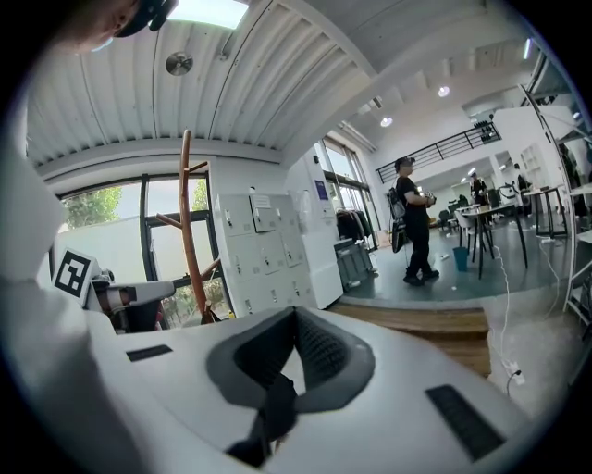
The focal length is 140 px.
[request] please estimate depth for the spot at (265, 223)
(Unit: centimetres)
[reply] 149
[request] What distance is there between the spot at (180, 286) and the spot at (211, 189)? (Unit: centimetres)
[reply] 130
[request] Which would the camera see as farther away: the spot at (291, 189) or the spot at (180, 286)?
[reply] spot at (291, 189)
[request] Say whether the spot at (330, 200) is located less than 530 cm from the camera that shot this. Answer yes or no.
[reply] Yes.
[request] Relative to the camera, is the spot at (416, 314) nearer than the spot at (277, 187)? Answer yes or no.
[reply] Yes.
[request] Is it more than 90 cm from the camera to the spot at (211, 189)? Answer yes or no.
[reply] Yes.
